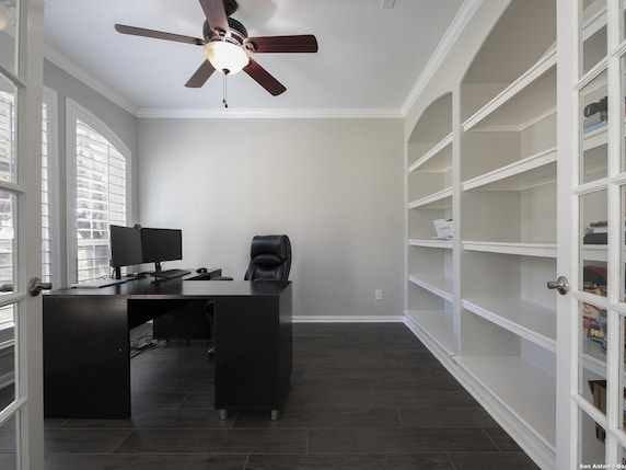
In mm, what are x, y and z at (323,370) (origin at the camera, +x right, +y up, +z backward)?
(94, -1143, -2334)

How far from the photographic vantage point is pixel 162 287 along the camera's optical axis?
2.04 metres

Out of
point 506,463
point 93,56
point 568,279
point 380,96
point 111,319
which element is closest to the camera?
point 568,279

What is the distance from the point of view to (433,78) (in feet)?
8.62

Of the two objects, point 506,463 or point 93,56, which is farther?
point 93,56

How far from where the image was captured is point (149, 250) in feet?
8.56

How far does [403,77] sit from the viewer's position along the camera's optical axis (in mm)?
2851

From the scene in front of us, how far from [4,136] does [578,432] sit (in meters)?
2.29

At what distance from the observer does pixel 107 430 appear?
5.62 feet

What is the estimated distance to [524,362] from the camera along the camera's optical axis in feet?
6.74

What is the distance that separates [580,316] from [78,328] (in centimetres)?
259

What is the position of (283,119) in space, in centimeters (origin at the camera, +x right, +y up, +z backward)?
(-37, 150, -365)

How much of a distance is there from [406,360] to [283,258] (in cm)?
155

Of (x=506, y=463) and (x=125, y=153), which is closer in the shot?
(x=506, y=463)

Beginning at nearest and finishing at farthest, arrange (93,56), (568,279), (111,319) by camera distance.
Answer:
(568,279) → (111,319) → (93,56)

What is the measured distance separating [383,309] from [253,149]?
2710 millimetres

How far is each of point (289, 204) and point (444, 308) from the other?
93.5 inches

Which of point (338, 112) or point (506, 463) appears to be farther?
point (338, 112)

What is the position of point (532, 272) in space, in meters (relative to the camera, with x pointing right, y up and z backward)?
(1.64, -0.28, -2.00)

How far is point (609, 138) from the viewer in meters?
0.86

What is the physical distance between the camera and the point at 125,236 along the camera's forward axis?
2.36m

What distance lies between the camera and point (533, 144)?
1936 millimetres

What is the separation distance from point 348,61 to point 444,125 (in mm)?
1351
